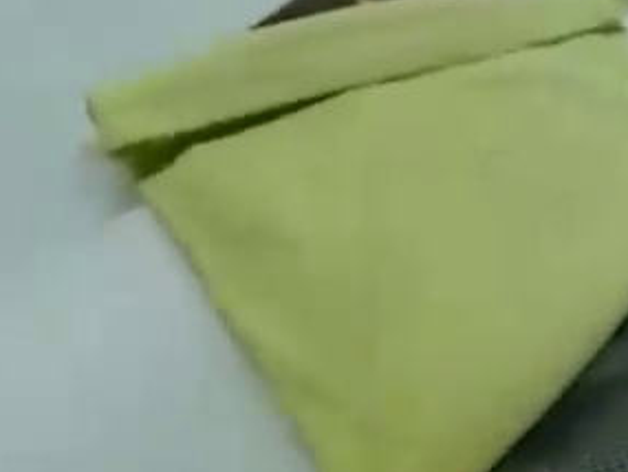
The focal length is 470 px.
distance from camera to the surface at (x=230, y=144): 0.159 m
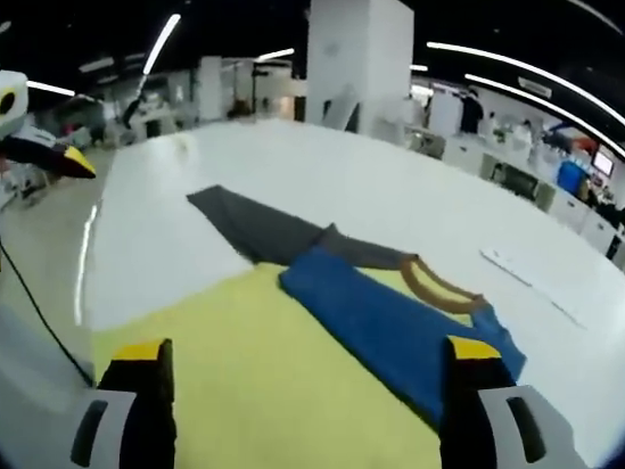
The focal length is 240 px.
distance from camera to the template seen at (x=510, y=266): 0.333 m
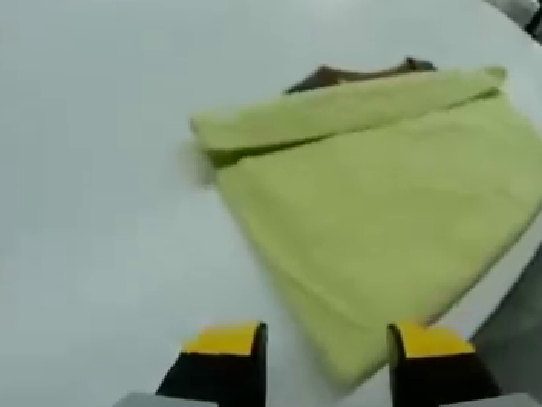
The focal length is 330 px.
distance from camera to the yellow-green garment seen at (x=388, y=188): 0.205 m
